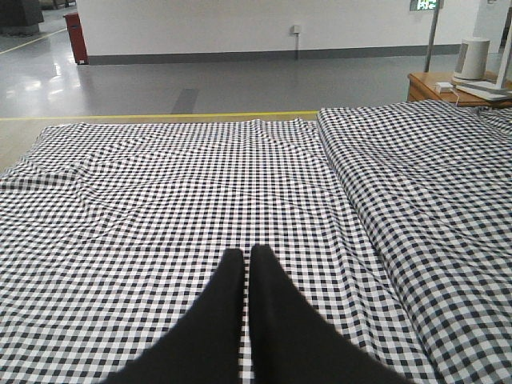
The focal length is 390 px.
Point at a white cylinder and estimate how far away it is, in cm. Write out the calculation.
Position in the image: (470, 68)
Edges: (468, 79), (475, 37)
Apparent size = √((475 - 468)² + (79 - 37)²) = 43 px
Physical size ≈ 18.1 cm
Distance from the camera = focal length × physical size / apparent size = 390 × 18.1 / 43 = 164.2 cm
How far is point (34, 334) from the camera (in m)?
0.64
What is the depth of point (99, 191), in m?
1.06
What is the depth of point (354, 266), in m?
0.76
